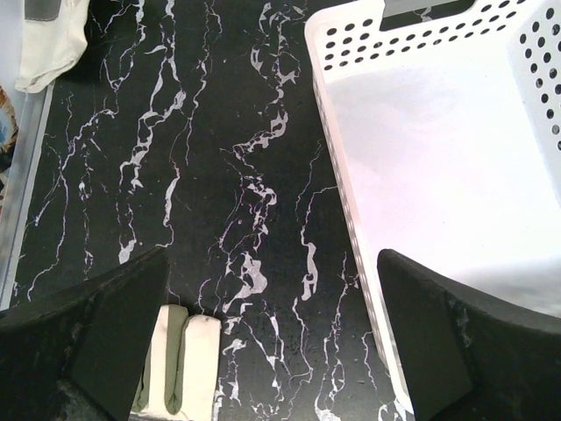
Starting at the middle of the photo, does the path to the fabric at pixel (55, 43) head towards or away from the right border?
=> away from
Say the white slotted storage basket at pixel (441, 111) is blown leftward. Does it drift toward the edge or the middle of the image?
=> the middle
